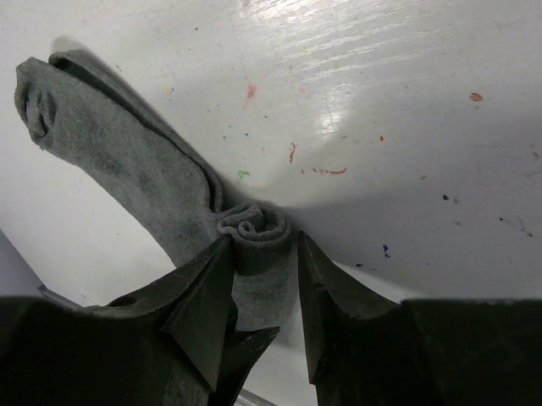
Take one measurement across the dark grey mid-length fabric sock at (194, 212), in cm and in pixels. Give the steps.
Real size ~ 18.0 cm
Edges: (29, 60), (285, 296)
Apparent size = sqrt((285 - 29)**2 + (296 - 60)**2) = 348 px
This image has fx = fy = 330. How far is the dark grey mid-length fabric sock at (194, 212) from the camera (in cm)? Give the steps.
Depth = focal length * real size / apparent size = 330 * 18.0 / 348 = 17.1 cm
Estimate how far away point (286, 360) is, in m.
0.223
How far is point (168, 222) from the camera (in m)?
0.190
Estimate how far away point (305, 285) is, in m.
0.116
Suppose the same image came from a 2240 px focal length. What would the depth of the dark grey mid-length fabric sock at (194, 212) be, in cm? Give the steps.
Depth = focal length * real size / apparent size = 2240 * 18.0 / 348 = 115.9 cm
